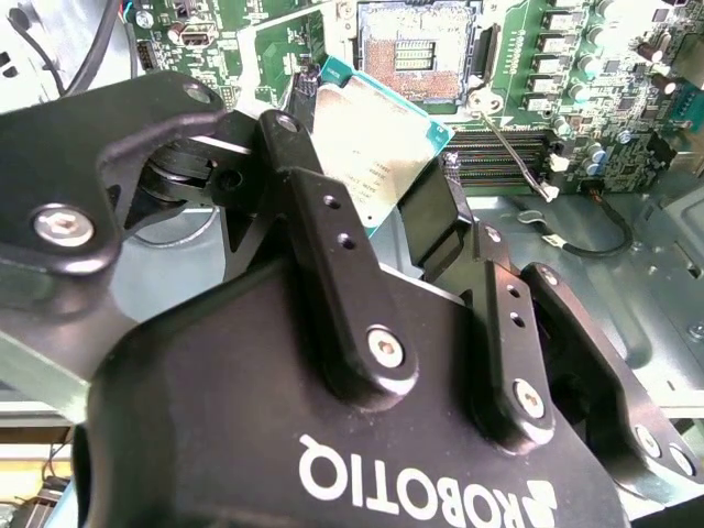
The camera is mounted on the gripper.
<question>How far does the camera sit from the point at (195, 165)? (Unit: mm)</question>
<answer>113</answer>
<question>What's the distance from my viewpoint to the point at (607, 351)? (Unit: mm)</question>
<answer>114</answer>
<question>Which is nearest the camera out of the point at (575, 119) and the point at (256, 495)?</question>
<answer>point at (256, 495)</answer>
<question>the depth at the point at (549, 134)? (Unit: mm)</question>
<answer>250</answer>
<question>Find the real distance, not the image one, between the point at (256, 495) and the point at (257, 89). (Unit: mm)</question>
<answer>223</answer>
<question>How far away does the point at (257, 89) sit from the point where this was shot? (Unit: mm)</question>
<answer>236</answer>
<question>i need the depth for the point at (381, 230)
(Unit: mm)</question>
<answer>267</answer>
